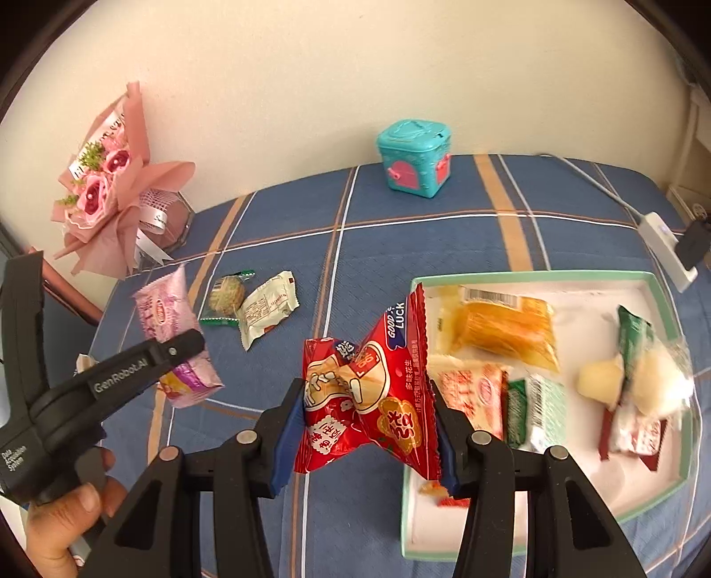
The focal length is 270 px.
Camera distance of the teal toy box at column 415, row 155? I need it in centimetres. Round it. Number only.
27

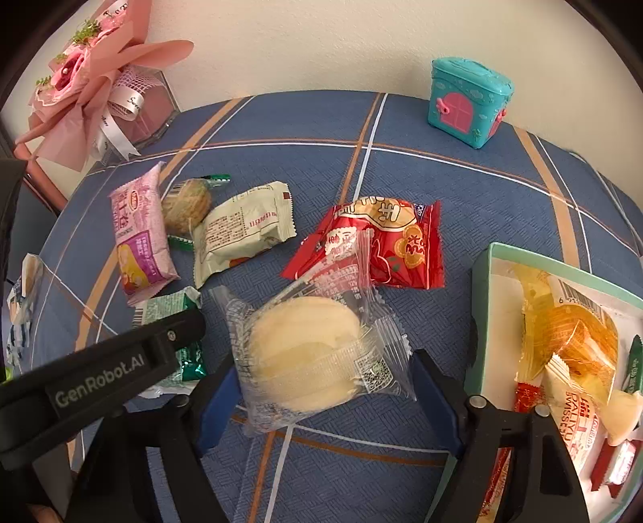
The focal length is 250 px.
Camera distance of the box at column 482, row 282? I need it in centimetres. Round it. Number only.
12

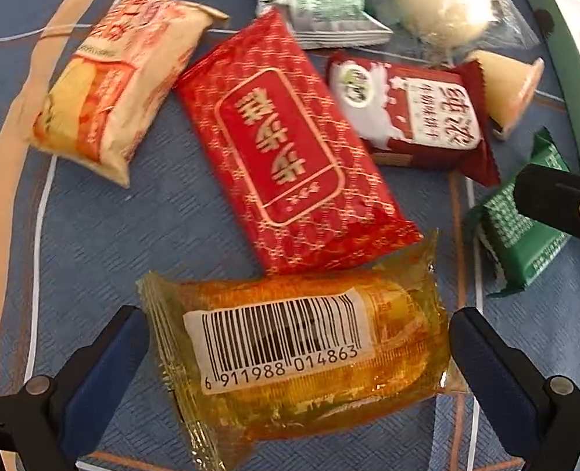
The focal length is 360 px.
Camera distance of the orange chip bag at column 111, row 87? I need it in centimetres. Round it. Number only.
11

